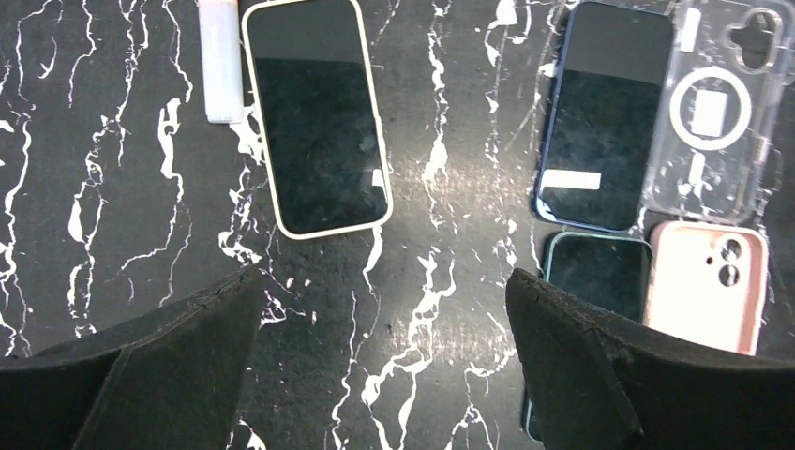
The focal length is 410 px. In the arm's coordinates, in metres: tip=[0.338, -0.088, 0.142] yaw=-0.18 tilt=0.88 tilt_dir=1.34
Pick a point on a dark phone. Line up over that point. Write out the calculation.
Dark phone: at (620, 37)
Going straight down, the gripper lands at: (376, 255)
Offset right in the image ~ 0.162 m
Offset up in the image ~ 0.144 m
Image right, in the arm's axes = (cos(yaw), sin(yaw)) = (cos(-0.18), sin(-0.18)) = (0.984, -0.179)
Image up, in the arm's axes = (-sin(yaw), cos(yaw)) = (0.179, 0.984)
Move = offset right * image right + offset up * image up = 0.162 * (0.984, -0.179) + 0.144 * (0.179, 0.984) = (0.185, 0.113) m
Target = tip + move = (0.338, -0.088) + (0.185, 0.113) = (0.523, 0.025) m
Distance to move = sqrt(0.185**2 + 0.113**2) = 0.217 m
Lined up to begin with (within 0.02 m)? 0.217 >= 0.02, so no
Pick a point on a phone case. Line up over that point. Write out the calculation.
Phone case: at (708, 286)
Going straight down, the gripper lands at: (376, 255)
Offset right in the image ~ 0.230 m
Offset up in the image ~ -0.022 m
Image right, in the arm's axes = (cos(yaw), sin(yaw)) = (cos(-0.18), sin(-0.18)) = (0.984, -0.179)
Image up, in the arm's axes = (-sin(yaw), cos(yaw)) = (0.179, 0.984)
Move = offset right * image right + offset up * image up = 0.230 * (0.984, -0.179) + (-0.022) * (0.179, 0.984) = (0.222, -0.063) m
Target = tip + move = (0.338, -0.088) + (0.222, -0.063) = (0.560, -0.151) m
Distance to move = sqrt(0.222**2 + (-0.063)**2) = 0.231 m
Lined up to begin with (within 0.02 m)? 0.231 >= 0.02, so no
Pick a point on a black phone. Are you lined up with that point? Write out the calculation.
Black phone: at (307, 58)
Going straight down, the gripper lands at: (376, 255)
Offset right in the image ~ -0.043 m
Offset up in the image ~ 0.125 m
Image right, in the arm's axes = (cos(yaw), sin(yaw)) = (cos(-0.18), sin(-0.18)) = (0.984, -0.179)
Image up, in the arm's axes = (-sin(yaw), cos(yaw)) = (0.179, 0.984)
Move = offset right * image right + offset up * image up = -0.043 * (0.984, -0.179) + 0.125 * (0.179, 0.984) = (-0.020, 0.131) m
Target = tip + move = (0.338, -0.088) + (-0.020, 0.131) = (0.318, 0.043) m
Distance to move = sqrt((-0.020)**2 + 0.131**2) = 0.133 m
Lined up (within 0.02 m)? 0.133 >= 0.02, so no
